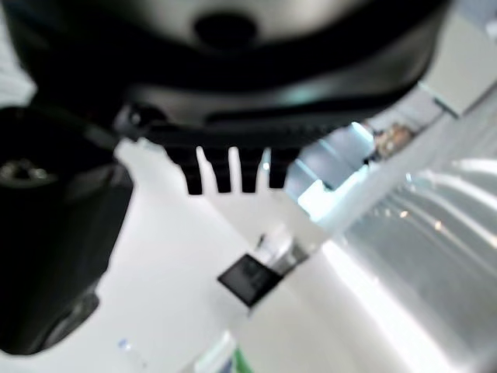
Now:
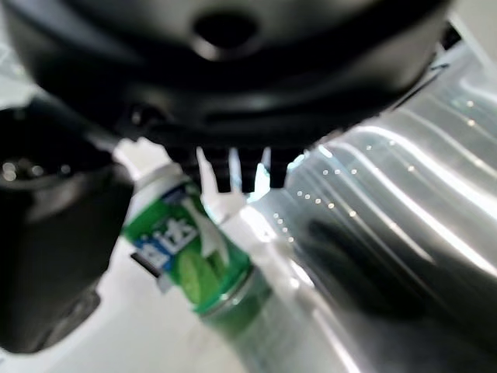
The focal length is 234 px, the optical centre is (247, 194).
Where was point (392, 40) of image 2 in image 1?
on the gripper
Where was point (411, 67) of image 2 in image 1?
on the gripper
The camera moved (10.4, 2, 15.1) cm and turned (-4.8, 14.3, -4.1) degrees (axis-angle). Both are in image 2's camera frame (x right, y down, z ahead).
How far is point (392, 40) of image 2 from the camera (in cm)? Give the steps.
In image 1: it moves with the camera, so can't triangulate
Depth ≈ 4.5 cm
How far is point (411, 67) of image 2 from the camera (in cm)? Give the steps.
In image 1: it moves with the camera, so can't triangulate
Depth ≈ 5.2 cm
